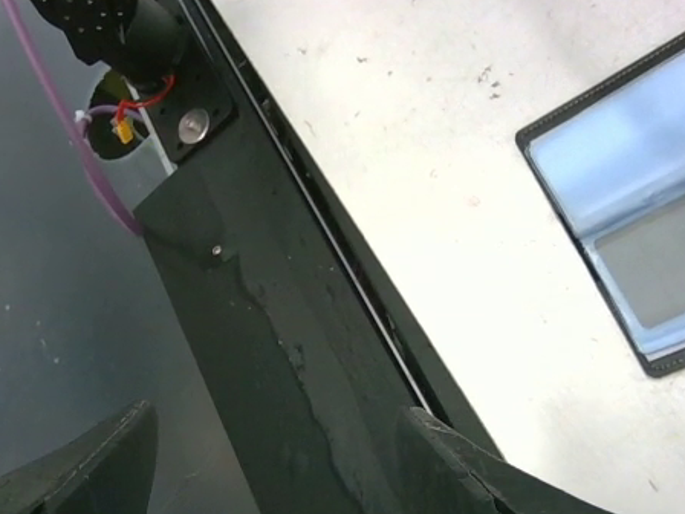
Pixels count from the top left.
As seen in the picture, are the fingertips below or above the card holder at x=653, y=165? below
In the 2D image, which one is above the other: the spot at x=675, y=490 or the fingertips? the fingertips
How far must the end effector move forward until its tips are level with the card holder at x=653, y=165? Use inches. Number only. 7.5
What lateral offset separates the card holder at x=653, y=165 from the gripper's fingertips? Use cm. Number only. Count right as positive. +19.6
